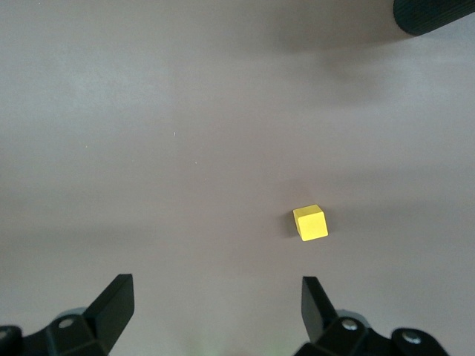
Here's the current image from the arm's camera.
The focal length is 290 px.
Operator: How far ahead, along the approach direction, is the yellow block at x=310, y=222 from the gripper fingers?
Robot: About 0.363 meters.
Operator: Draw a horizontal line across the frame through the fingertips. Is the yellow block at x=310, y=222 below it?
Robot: No.
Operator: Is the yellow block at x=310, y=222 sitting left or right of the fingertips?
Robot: Right!
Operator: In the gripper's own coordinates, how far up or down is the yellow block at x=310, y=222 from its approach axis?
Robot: Down 0.064 meters.
